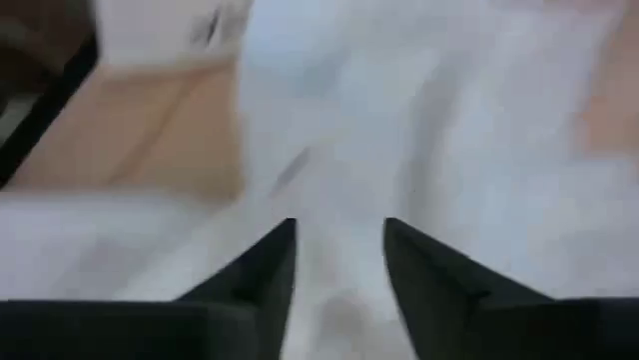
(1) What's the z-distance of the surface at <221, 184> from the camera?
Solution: 23.2 centimeters
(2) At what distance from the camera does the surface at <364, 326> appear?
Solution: 21.1 centimeters
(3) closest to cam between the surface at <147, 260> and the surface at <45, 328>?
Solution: the surface at <45, 328>
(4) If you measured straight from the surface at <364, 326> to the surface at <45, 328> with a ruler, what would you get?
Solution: 20.3 centimeters
